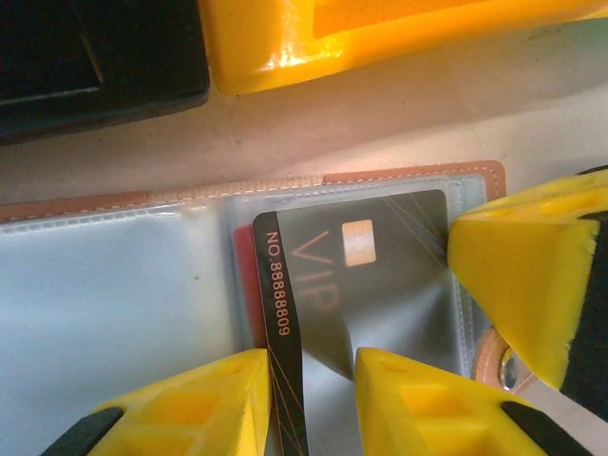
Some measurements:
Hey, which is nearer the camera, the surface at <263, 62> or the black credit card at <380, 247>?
The surface at <263, 62>
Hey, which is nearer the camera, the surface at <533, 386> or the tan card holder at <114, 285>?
The tan card holder at <114, 285>
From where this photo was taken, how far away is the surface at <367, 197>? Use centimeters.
9.6 centimeters
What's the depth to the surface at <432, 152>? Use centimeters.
10.9 centimeters
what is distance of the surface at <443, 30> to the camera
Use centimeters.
6.9 centimeters
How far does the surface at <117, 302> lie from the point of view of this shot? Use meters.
0.080 meters
